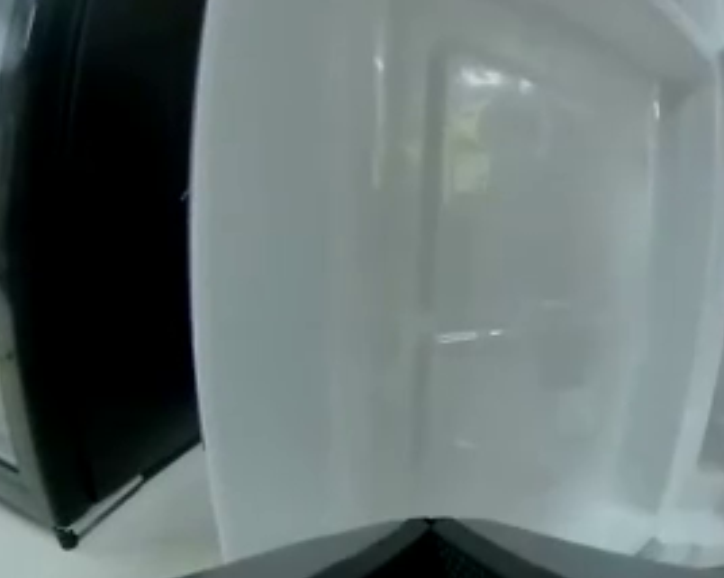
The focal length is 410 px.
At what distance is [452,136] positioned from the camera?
0.157m

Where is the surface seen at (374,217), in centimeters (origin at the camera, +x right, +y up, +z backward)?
(0.4, 2.5, -14.2)

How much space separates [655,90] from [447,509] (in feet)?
0.913

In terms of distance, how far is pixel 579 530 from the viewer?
0.757 feet

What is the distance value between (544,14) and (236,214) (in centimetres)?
17.5

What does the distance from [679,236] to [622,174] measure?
0.059m

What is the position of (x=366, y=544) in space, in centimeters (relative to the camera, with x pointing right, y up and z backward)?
(-0.1, -6.3, -9.0)

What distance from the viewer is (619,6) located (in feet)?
0.499

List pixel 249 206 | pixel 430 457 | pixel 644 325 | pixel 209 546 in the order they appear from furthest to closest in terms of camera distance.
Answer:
pixel 209 546, pixel 644 325, pixel 430 457, pixel 249 206

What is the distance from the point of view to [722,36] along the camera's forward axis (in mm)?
182

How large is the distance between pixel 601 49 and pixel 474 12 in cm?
8.9

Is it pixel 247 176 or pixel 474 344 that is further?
pixel 474 344

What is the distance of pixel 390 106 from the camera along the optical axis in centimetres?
14.2

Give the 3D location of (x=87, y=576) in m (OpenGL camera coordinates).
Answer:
(-0.227, -0.220, -0.256)

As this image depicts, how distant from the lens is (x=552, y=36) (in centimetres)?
17.2

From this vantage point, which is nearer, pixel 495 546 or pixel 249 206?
pixel 495 546

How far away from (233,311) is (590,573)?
0.100 m

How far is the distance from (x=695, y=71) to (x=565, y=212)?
0.141m

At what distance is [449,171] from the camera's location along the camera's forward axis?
15.9cm

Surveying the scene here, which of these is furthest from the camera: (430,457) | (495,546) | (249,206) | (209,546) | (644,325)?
(209,546)

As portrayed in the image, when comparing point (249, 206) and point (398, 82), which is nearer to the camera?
point (249, 206)

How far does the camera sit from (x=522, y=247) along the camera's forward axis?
0.591ft

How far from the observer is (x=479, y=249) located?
16.9cm
